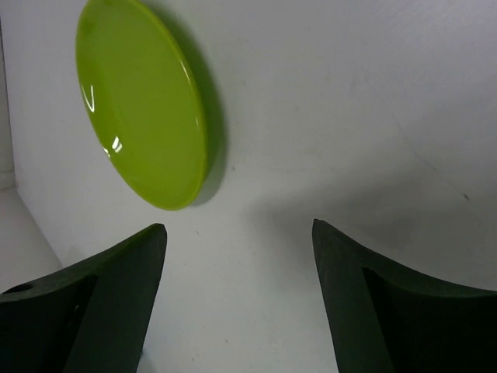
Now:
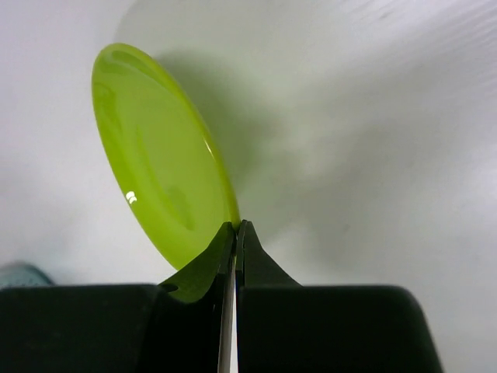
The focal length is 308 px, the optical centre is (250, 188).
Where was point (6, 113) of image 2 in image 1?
[51, 136]
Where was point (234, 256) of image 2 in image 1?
on the gripper
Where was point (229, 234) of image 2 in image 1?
on the gripper
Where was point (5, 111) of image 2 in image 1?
[50, 135]
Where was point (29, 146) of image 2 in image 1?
[65, 159]
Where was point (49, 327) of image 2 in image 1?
on the gripper
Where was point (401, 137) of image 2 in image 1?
[228, 54]
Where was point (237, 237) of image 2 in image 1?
on the gripper
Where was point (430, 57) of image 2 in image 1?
out of view
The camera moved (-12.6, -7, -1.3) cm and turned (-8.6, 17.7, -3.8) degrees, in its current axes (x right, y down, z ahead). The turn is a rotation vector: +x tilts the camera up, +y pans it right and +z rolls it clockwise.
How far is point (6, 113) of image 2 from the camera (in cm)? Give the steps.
In image 1: (51, 136)
Lens distortion: small
Without the rotation = (51, 136) rotated by (8.6, -17.7, 3.8) degrees = (-134, 38)
Disparity in x = -134 − 6 = -140 px
Pixels from centre = -134 − 250 = -384 px
Depth = (focal length × move right − pixels from centre × move ahead) ÷ disparity = (308 × (-12.6) − (-384) × (-1.3)) ÷ (-140) = (-3880.8 − 499.2) ÷ (-140) = -4380 ÷ (-140) = 31.3 cm
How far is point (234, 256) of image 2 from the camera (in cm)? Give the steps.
In image 1: it moves with the camera, so can't triangulate
Depth ≈ 10.3 cm
